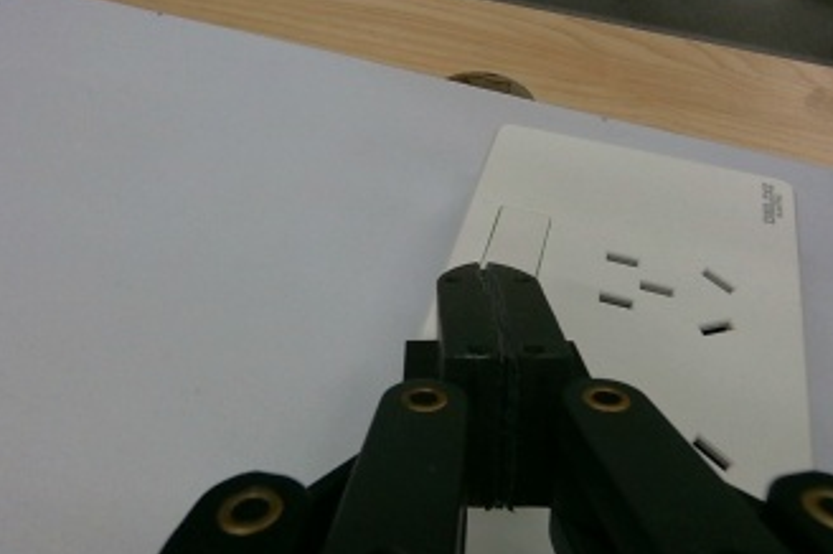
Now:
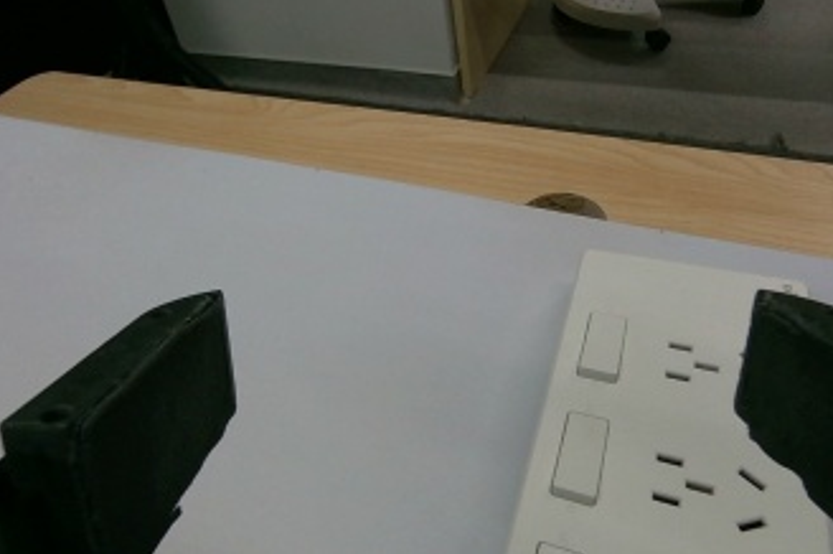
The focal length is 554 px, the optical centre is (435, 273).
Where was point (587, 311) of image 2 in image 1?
[497, 205]
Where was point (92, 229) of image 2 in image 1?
out of view
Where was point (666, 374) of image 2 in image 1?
[600, 296]
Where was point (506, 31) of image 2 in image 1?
out of view
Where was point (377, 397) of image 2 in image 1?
[191, 318]
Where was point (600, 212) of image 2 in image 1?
[528, 95]
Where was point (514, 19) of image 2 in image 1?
out of view
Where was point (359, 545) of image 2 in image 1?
[129, 537]
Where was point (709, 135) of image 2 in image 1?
hidden
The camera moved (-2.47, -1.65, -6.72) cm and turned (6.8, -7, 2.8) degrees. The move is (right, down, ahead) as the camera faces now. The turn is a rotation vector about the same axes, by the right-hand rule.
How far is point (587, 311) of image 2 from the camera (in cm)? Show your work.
Match in image 1: (497, 205)
Lens distortion: small
Without the rotation = (497, 205) rotated by (-6.8, 7, -2.8) degrees = (564, 266)
Shift in y = 266 - 311 = -45 px
Pixels from centre = 266 - 273 = -7 px
Depth = (focal length * move down - pixels from centre * move ahead) / shift = (554 * (-1.65) - (-7) * (-6.72)) / (-45) = (-914.1 - 47.04) / (-45) = -961.14 / (-45) = 21.4 cm
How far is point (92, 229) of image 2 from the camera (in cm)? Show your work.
Match in image 1: out of view, so can't triangulate
Estimated depth ≈ 33.1 cm
